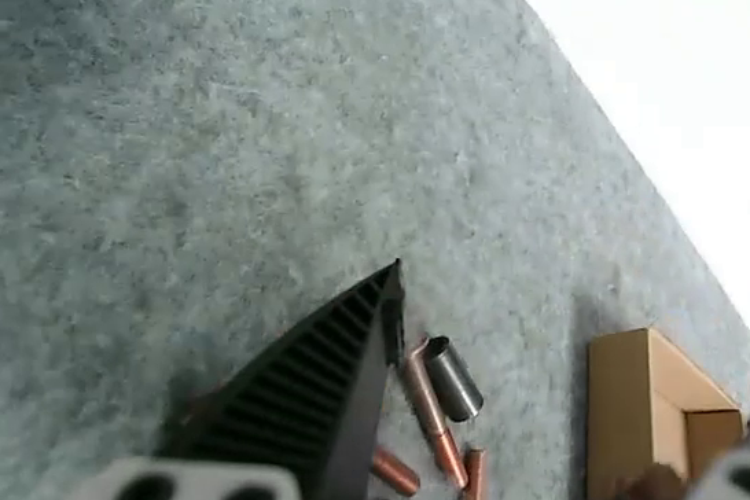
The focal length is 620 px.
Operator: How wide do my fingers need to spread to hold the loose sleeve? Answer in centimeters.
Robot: 1.7 centimetres.
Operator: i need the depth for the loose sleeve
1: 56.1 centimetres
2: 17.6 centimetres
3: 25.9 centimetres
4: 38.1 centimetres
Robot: 3
